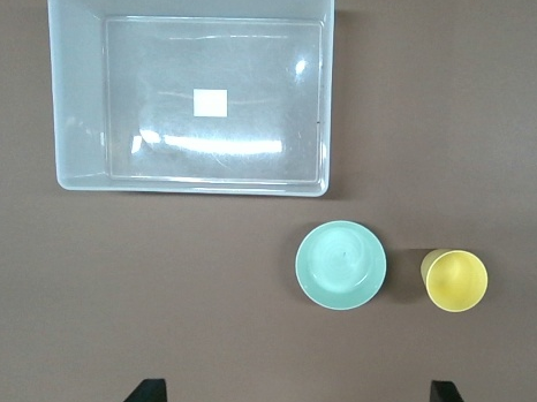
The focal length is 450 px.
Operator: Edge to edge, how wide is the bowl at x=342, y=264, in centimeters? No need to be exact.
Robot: That'd be about 13cm.
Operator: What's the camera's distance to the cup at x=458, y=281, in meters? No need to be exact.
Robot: The depth is 0.58m.
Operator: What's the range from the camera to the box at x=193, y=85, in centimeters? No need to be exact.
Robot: 60cm or so.
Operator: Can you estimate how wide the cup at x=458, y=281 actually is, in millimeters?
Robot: 83mm
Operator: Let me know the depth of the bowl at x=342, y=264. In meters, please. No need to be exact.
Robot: Around 0.63m.
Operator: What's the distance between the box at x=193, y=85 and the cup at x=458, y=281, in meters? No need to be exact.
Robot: Just about 0.44m.
